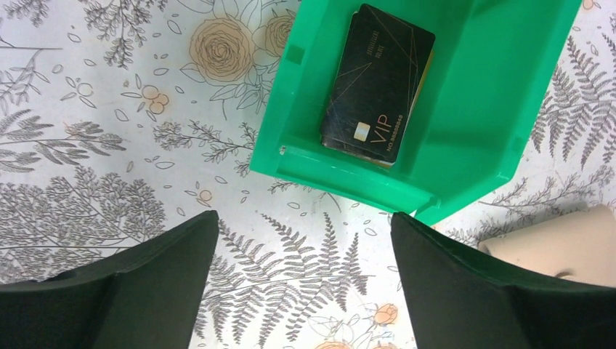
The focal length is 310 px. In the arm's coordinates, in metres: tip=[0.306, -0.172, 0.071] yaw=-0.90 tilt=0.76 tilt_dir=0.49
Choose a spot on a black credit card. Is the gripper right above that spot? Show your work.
Black credit card: at (388, 46)
Going straight down, the gripper lands at: (289, 193)
Gap right in the picture ≈ 0.063 m
Gap up in the picture ≈ 0.096 m
Picture right, in the arm's axes = (cos(yaw), sin(yaw)) = (cos(-0.90), sin(-0.90)) = (0.622, -0.783)
Picture up, in the arm's axes = (-sin(yaw), cos(yaw)) = (0.783, 0.622)
Move = gap right * picture right + gap up * picture up = 0.063 * (0.622, -0.783) + 0.096 * (0.783, 0.622) = (0.114, 0.010) m
Goal = tip + move = (0.306, -0.172) + (0.114, 0.010) = (0.420, -0.162) m
Distance to move = sqrt(0.114^2 + 0.010^2) = 0.114 m
Lined up (within 0.02 m)? 0.114 >= 0.02, so no
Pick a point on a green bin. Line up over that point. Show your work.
Green bin: at (501, 36)
Going straight down, the gripper lands at: (289, 193)
Gap right in the picture ≈ 0.116 m
Gap up in the picture ≈ 0.094 m
Picture right, in the arm's axes = (cos(yaw), sin(yaw)) = (cos(-0.90), sin(-0.90)) = (0.622, -0.783)
Picture up, in the arm's axes = (-sin(yaw), cos(yaw)) = (0.783, 0.622)
Move = gap right * picture right + gap up * picture up = 0.116 * (0.622, -0.783) + 0.094 * (0.783, 0.622) = (0.146, -0.032) m
Goal = tip + move = (0.306, -0.172) + (0.146, -0.032) = (0.452, -0.204) m
Distance to move = sqrt(0.146^2 + (-0.032)^2) = 0.149 m
Lined up before moving (within 0.02 m)? 0.149 >= 0.02, so no
